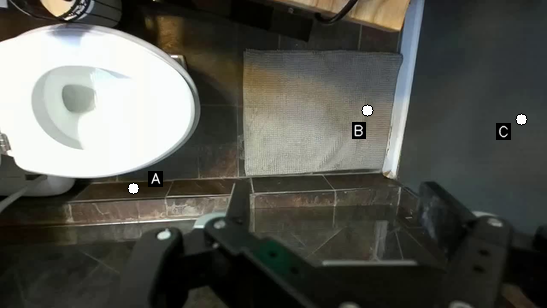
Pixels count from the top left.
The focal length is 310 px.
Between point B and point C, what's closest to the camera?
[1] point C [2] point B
1
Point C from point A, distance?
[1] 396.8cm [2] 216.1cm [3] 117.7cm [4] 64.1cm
3
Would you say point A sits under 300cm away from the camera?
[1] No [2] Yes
2
